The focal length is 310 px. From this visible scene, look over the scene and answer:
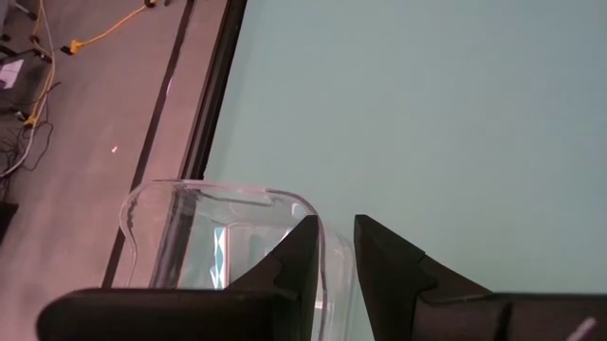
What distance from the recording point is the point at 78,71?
2.25m

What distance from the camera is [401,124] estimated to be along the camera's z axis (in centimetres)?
28.1

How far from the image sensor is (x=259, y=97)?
357mm

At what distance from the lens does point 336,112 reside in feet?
1.02

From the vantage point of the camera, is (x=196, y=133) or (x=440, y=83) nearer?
(x=440, y=83)

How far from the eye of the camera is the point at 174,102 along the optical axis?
1.74m

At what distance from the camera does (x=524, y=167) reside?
9.15 inches

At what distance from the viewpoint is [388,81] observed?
299 millimetres

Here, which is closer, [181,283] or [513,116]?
[513,116]

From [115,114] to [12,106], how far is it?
46.29 inches

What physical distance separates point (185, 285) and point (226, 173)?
4.90 inches

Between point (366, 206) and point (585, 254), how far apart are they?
0.500 ft

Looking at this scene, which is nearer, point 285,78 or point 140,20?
point 285,78

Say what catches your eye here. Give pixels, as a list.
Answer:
- clear tray (180, 213)

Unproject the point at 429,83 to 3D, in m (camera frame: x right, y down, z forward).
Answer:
(0.113, -0.083, 0.282)

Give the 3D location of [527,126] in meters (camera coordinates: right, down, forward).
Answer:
(0.175, -0.037, 0.240)

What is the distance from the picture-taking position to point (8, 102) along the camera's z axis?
7.892ft
